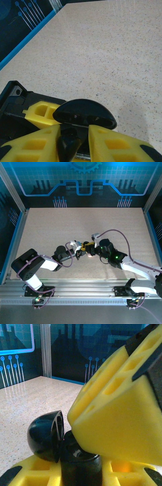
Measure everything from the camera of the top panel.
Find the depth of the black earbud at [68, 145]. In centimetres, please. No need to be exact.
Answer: about 7 centimetres
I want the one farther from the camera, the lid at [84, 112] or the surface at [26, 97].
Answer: the surface at [26, 97]
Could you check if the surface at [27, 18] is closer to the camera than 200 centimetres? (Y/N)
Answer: Y
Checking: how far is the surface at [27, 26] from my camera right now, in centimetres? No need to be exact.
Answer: about 68 centimetres
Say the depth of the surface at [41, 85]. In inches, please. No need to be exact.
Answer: about 16 inches
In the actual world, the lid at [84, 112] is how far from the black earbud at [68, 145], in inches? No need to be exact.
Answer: about 1 inch
